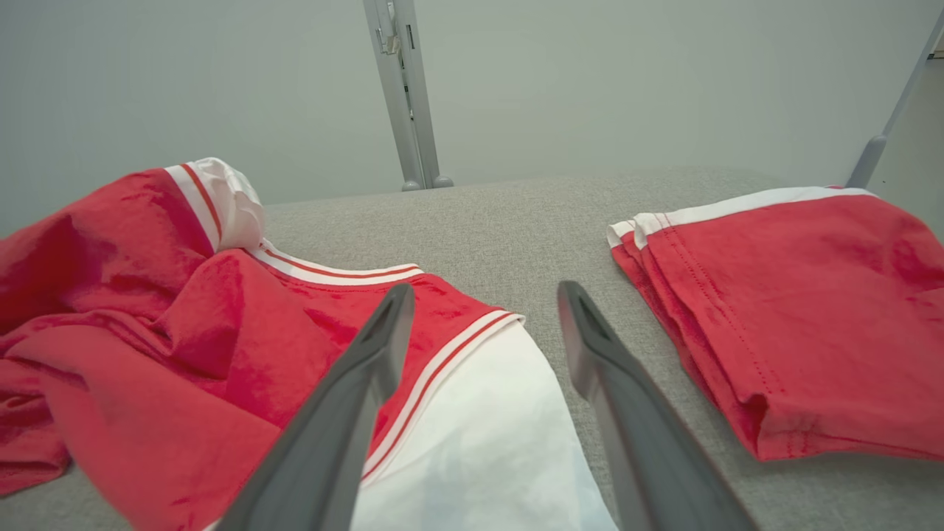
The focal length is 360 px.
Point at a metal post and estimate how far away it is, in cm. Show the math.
Position in the image: (401, 95)
Edges: (385, 98), (426, 89)
Size in pixels = sqrt((426 - 385)^2 + (98 - 89)^2) = 42 px
Real size: about 6.7 cm
Distance from the camera = focal length * real size / size in pixels = 360 * 6.7 / 42 = 57.4 cm
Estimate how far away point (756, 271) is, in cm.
17.8
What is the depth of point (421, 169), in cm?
64.6
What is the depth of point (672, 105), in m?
0.583
